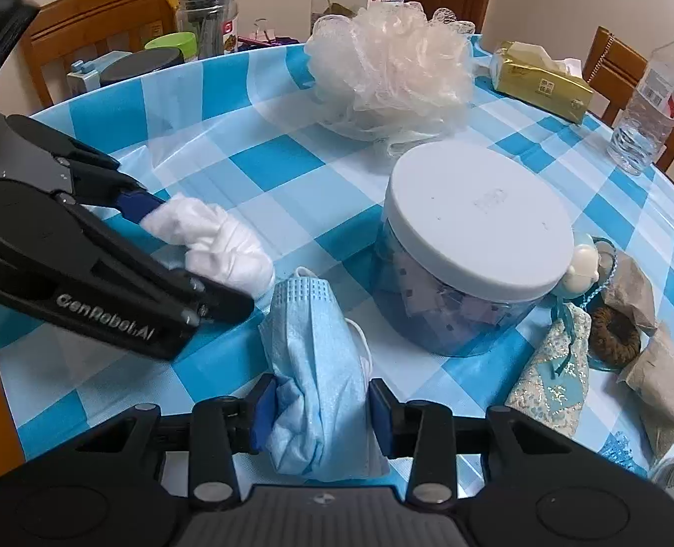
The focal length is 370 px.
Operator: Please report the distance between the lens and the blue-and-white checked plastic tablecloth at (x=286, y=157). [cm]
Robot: 27.8 centimetres
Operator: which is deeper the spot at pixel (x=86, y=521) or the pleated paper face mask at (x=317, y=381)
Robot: the pleated paper face mask at (x=317, y=381)
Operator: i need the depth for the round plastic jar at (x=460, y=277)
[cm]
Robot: 14.0 centimetres
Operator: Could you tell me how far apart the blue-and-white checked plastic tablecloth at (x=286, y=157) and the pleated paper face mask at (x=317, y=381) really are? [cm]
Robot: 19.8 centimetres
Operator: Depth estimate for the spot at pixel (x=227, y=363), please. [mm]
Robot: 177 millimetres
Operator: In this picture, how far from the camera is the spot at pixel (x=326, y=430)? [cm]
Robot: 12.4 centimetres
